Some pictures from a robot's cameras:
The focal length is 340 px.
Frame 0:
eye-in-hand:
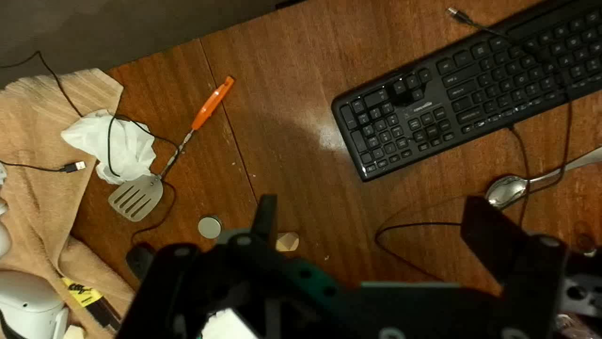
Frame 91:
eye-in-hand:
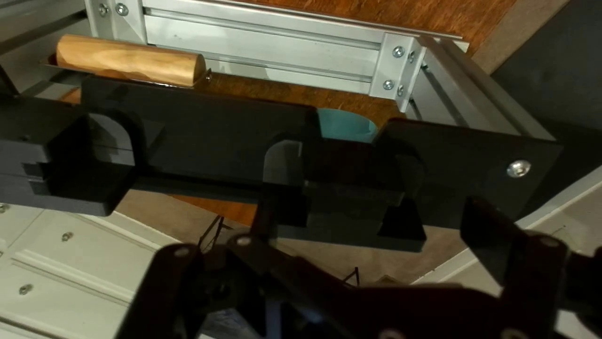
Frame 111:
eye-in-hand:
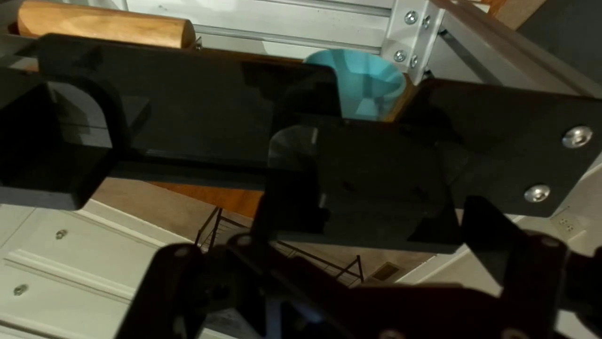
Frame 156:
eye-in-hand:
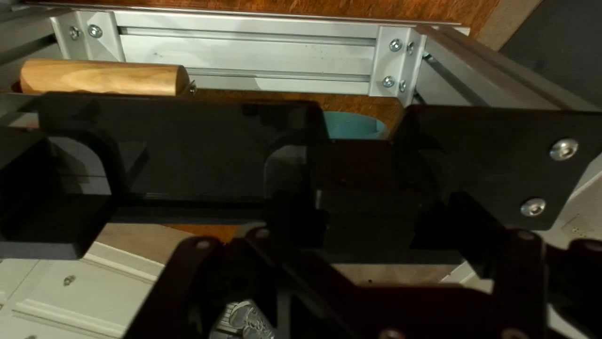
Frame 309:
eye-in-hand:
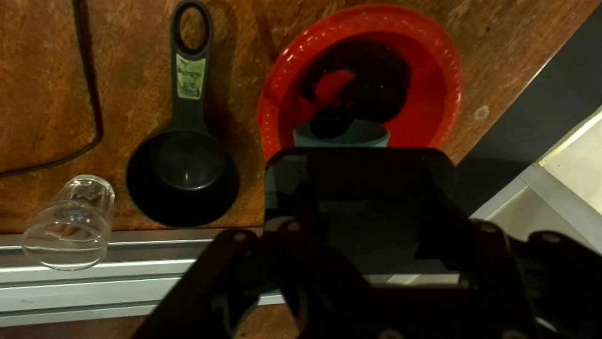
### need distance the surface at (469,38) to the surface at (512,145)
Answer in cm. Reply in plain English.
The surface at (512,145) lies at a distance from the surface at (469,38) of about 141.9 cm.

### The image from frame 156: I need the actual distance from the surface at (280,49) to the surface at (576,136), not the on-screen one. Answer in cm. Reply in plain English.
A string stretched from the surface at (280,49) to the surface at (576,136) would measure 28.0 cm.

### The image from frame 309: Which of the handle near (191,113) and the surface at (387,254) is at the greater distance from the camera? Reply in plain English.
Comparing the handle near (191,113) with the surface at (387,254), the object at greater depth is the handle near (191,113).

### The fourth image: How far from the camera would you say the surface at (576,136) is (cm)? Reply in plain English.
The camera sees the surface at (576,136) at a depth of 18.2 cm.

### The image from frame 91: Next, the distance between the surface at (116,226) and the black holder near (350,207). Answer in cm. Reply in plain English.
The distance from the surface at (116,226) to the black holder near (350,207) is 172.5 cm.

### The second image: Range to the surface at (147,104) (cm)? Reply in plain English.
Relative to the camera, the surface at (147,104) sits at a depth of 20.0 cm.

